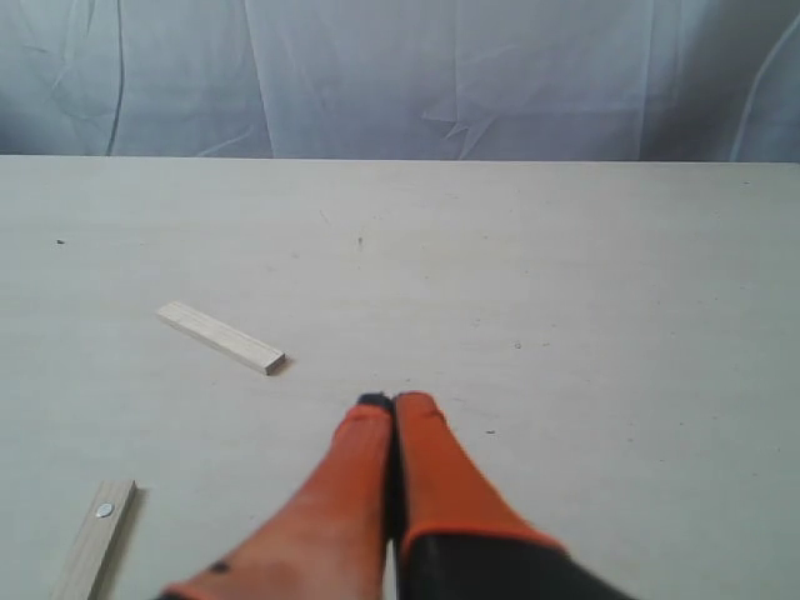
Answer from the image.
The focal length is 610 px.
**What distance is the holed stick located at (x=94, y=549) from the camera at, in meters? Answer in a sentence.**
From where the picture was taken, the holed stick located at (x=94, y=549) is about 0.297 m away.

**how much left or right till im lined up with the plain stick located at (x=219, y=338)
Give it in meters. Answer in a sentence.**
The left/right displacement of the plain stick located at (x=219, y=338) relative to the tool tip is 0.116 m left.

**How should I move — left/right, up/down — so the gripper aims at the holed stick located at (x=94, y=549), in meters? Answer in a sentence.**
The end effector points straight at the holed stick located at (x=94, y=549) after shifting 0.143 m left and 0.155 m down.

